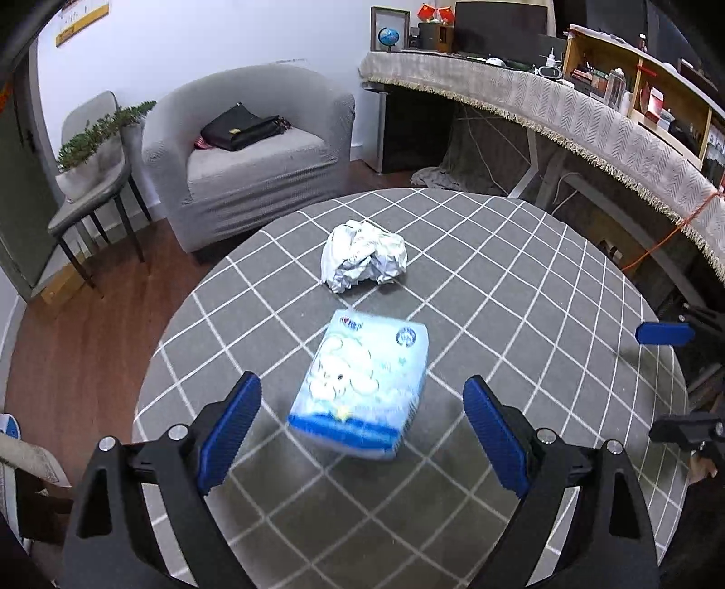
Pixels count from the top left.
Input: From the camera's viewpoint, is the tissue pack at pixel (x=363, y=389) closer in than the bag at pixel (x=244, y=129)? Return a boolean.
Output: true
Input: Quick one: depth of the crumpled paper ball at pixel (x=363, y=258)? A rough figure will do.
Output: about 0.17 m
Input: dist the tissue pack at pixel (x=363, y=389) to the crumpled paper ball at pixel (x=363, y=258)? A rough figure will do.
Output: about 0.08 m
